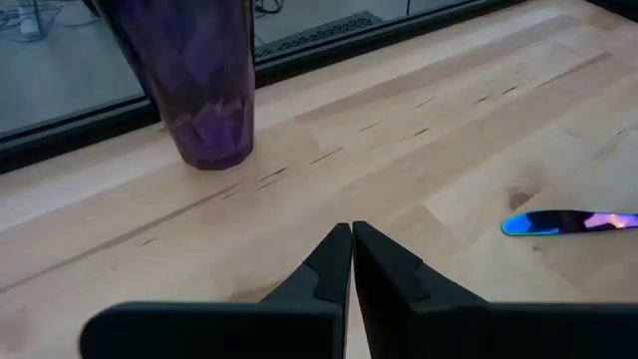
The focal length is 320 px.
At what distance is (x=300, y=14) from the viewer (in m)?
2.052

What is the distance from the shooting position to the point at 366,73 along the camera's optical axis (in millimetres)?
347

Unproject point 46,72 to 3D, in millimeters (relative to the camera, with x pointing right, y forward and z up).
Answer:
(-1459, 1689, 587)

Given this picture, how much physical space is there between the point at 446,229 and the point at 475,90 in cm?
18.3

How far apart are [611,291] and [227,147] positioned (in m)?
0.282

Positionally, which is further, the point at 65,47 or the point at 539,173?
the point at 65,47

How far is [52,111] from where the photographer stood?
1.503 metres

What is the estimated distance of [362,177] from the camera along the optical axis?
26.0cm

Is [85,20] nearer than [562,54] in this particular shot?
No

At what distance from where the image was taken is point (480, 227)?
0.237m

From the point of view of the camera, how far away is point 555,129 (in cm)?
30.9

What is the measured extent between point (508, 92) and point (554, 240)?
178mm

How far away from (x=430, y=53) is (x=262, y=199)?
276mm

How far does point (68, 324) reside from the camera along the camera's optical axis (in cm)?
18.2

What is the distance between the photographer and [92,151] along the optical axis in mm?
262

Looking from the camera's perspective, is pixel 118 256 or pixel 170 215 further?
pixel 170 215

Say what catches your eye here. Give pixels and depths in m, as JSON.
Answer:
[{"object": "purple cup", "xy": [194, 74], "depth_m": 0.182}]

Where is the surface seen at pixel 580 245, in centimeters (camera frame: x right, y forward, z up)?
(18.8, 23.2, -4.6)
